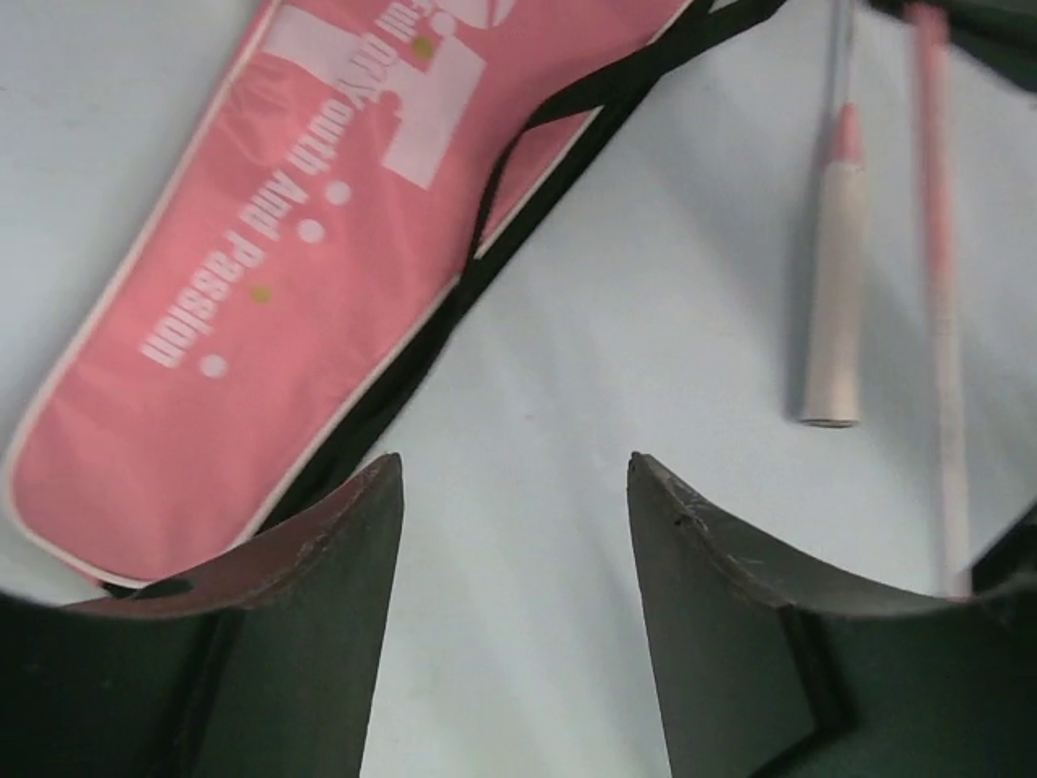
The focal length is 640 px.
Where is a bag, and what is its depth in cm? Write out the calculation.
Location: (303, 268)
Endpoints: (216, 94), (459, 318)
Size in pixels = √((459 - 216)² + (318 - 94)²) = 330 px
Actual size ≈ 15.5 cm
Distance = focal length × actual size / size in pixels = 640 × 15.5 / 330 = 30.1 cm
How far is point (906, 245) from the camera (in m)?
0.416
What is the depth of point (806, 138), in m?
0.404
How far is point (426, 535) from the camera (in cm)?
31.3
